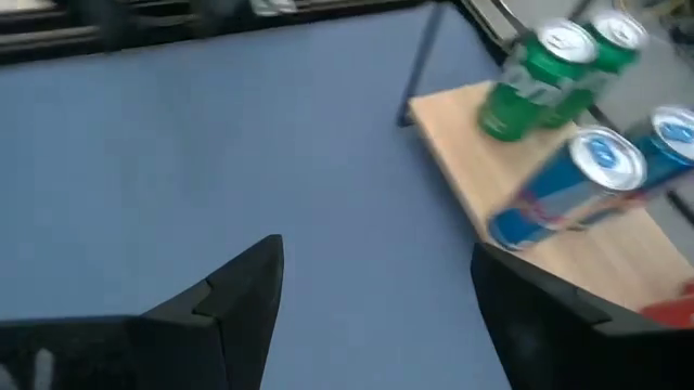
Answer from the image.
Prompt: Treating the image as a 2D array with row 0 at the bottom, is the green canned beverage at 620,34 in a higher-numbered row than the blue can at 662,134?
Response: yes

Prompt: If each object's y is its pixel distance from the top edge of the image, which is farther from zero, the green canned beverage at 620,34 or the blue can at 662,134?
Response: the blue can

